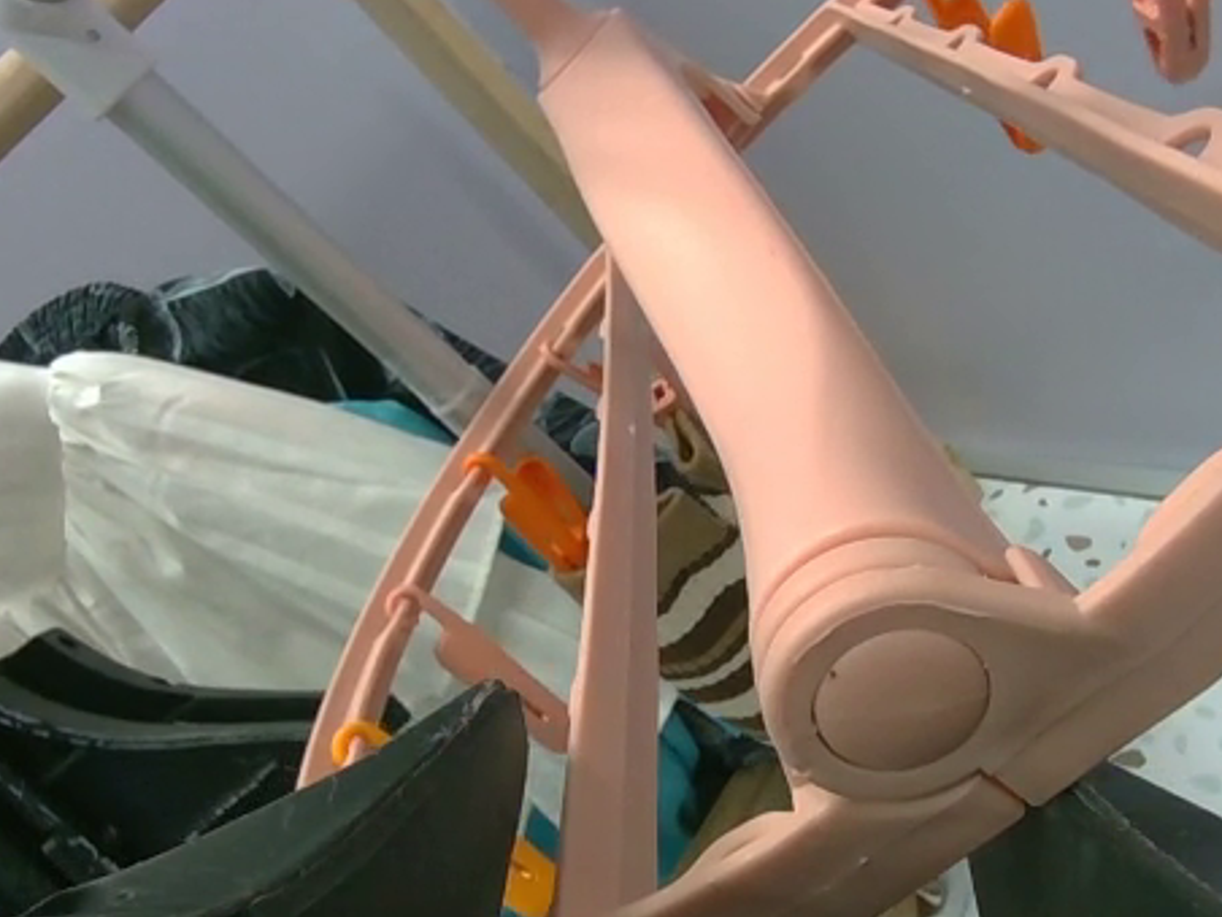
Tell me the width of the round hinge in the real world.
16 millimetres

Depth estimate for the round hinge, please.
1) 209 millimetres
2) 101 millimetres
2) 101 millimetres

